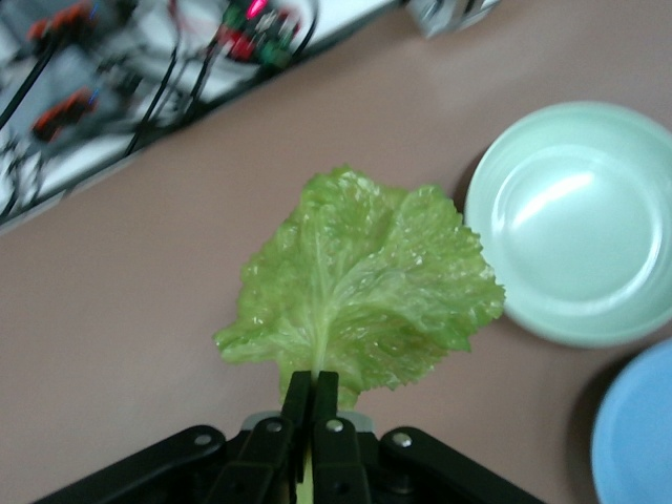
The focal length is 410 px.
[INFO] real distance the spot at pixel x=209, y=191 to the lettuce at x=365, y=286 (inches): 10.1
[INFO] range to the lettuce at x=365, y=286 (inches): 6.5
[INFO] depth offset the spot at pixel x=510, y=470 relative to the spot at pixel x=462, y=251 (inches): 6.6
[INFO] direct distance the spot at pixel x=366, y=215–the spot at pixel x=126, y=152 (inches): 12.0
[INFO] the spot at pixel x=391, y=202 distance from viewpoint (inches): 7.0
[INFO] farthest of the spot at pixel x=329, y=214 and the spot at pixel x=209, y=191: spot at pixel x=209, y=191
